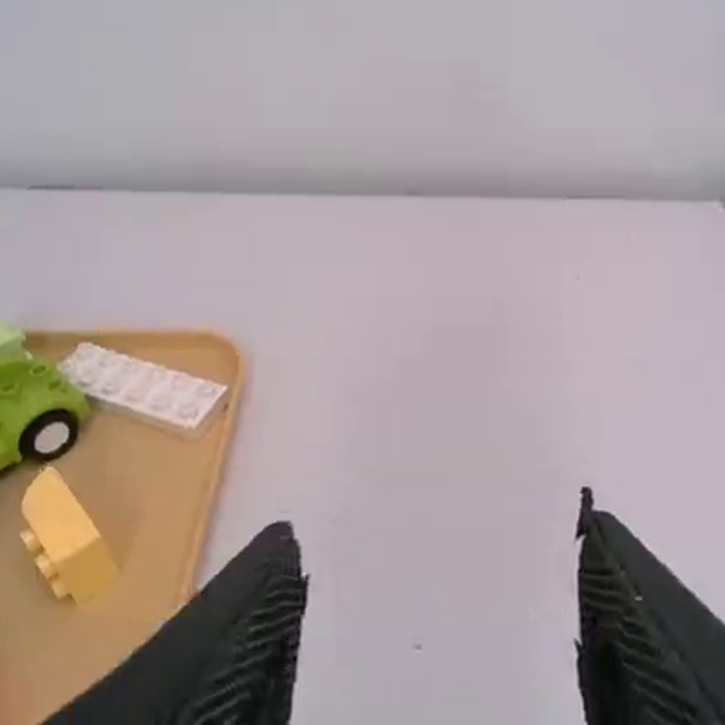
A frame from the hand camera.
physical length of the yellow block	2.2 inches.
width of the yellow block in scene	1.1 inches.
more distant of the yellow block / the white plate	The white plate.
